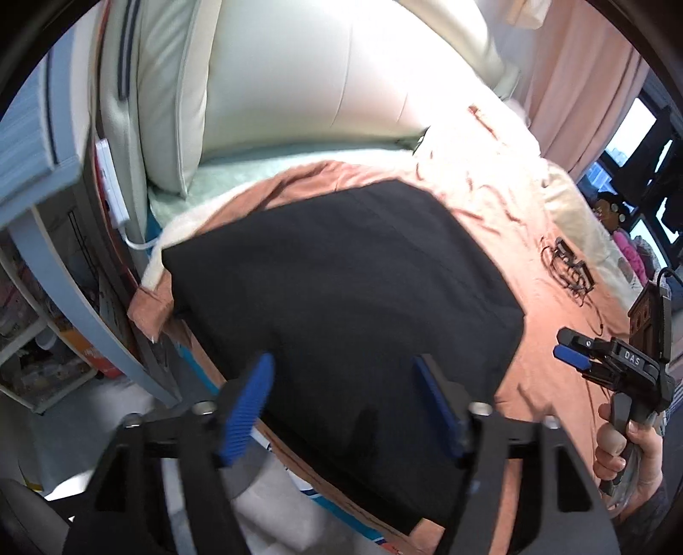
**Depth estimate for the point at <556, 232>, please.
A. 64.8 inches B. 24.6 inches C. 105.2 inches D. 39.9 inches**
B.

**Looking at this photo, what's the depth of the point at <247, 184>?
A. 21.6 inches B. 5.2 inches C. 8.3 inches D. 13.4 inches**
D.

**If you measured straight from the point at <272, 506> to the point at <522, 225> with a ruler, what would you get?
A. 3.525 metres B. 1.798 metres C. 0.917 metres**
C.

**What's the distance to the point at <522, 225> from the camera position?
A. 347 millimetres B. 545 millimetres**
B.

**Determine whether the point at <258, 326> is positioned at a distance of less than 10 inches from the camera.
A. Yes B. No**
A.

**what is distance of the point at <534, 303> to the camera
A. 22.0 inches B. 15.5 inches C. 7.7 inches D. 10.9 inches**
B.

